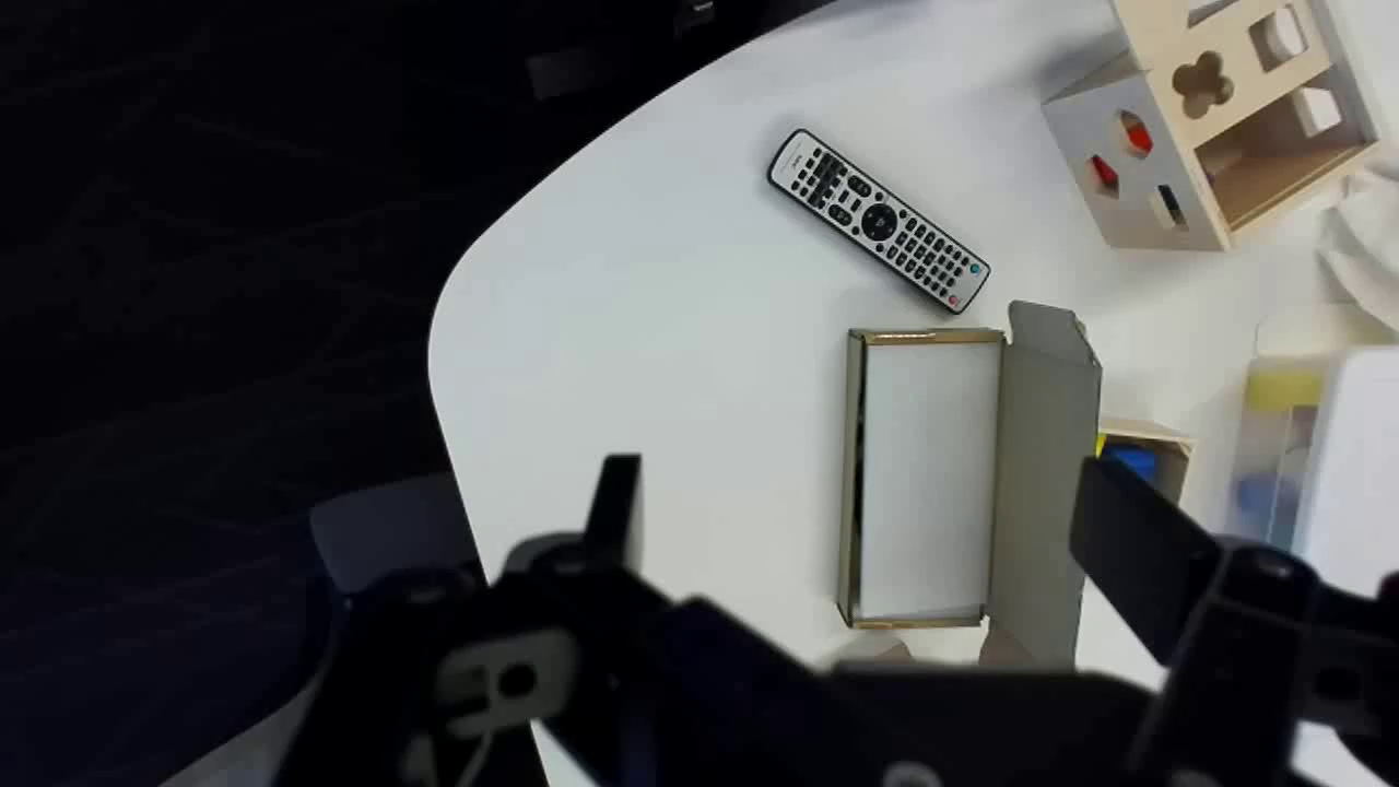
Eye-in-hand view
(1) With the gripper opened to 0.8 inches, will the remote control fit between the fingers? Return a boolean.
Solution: false
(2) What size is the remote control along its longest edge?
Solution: 8.1 inches
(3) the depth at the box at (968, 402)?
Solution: 26.4 inches
